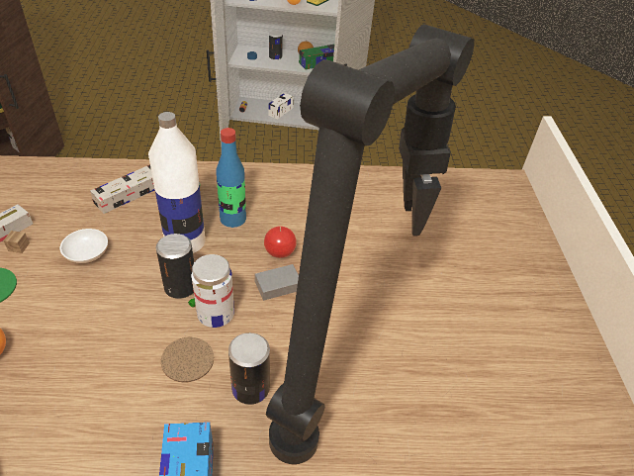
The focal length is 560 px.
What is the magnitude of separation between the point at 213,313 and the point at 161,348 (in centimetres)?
11.5

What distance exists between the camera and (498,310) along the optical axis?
1.136 metres

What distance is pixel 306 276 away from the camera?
64.6 cm

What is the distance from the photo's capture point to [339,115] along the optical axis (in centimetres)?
50.8

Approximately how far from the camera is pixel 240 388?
2.992 ft

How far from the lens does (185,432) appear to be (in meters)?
0.822

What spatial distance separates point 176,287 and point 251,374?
0.285 metres

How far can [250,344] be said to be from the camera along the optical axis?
0.890 m

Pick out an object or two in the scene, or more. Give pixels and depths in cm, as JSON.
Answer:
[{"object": "box", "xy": [123, 190], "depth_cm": 127.2}, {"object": "block", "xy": [277, 282], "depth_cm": 111.6}, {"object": "can", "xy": [249, 367], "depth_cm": 86.5}, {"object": "bowl", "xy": [84, 245], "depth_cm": 118.6}]

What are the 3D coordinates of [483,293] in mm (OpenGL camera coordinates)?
(339, -114, -1166)

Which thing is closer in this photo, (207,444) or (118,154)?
(207,444)

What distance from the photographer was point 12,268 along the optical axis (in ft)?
3.716

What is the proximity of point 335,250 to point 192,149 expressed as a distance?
53.8cm

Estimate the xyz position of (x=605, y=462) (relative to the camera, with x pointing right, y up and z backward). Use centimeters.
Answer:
(46.4, -36.2, -91.7)

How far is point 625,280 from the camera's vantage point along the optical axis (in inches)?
40.90

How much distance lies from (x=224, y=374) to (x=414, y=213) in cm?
43.5
